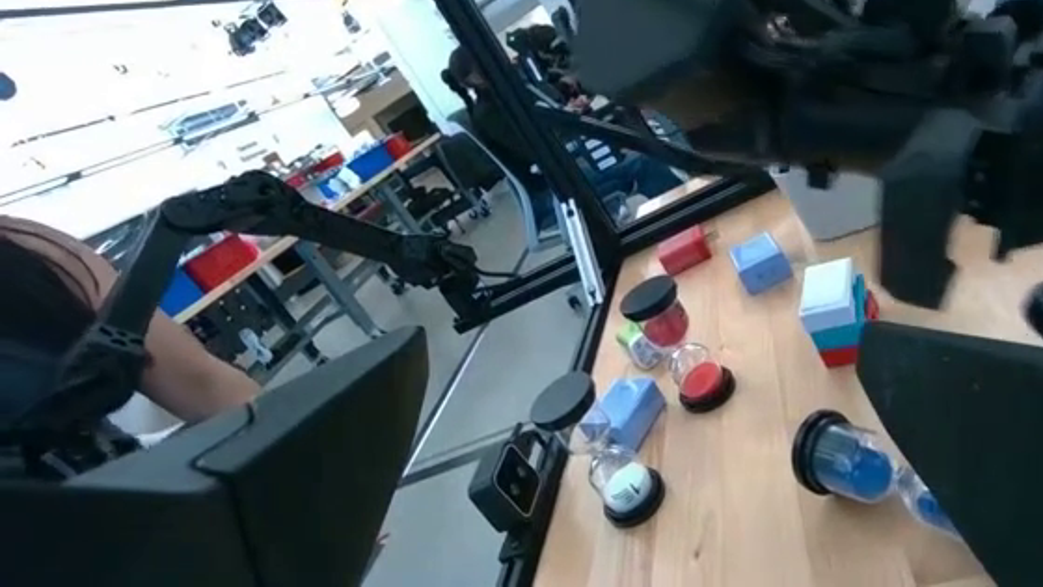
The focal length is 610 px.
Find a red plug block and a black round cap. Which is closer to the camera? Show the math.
Red plug block: at (684, 250), depth ≈ 69.9 cm
Black round cap: at (561, 407), depth ≈ 37.9 cm
Comparison: 37.9 < 69.9
Closer to the camera: black round cap
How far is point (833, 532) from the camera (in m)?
0.316
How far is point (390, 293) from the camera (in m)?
4.870
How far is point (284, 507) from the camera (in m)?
0.067
